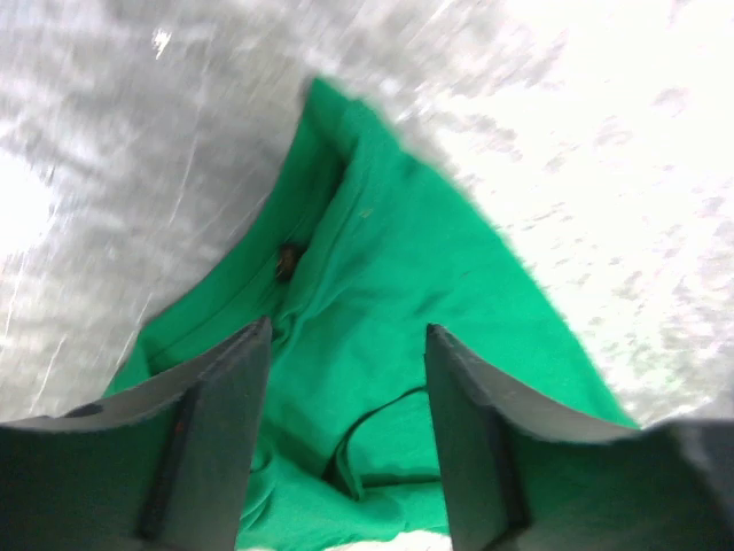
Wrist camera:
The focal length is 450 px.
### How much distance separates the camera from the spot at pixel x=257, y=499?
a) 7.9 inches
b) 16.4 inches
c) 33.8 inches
a) 7.9 inches

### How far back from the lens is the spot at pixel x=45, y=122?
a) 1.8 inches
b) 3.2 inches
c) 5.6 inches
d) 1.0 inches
c) 5.6 inches

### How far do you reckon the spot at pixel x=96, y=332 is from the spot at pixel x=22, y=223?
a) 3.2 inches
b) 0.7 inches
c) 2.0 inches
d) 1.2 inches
c) 2.0 inches

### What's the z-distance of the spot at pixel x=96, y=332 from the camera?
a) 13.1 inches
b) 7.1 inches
b) 7.1 inches

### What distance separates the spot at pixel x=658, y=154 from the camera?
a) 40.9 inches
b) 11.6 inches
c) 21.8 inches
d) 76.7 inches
b) 11.6 inches

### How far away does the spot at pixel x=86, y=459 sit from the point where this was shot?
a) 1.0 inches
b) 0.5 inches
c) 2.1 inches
c) 2.1 inches

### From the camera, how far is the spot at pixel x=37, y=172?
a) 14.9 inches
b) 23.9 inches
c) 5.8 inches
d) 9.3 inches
c) 5.8 inches

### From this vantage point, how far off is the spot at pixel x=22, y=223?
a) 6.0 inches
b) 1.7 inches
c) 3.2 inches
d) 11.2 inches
a) 6.0 inches

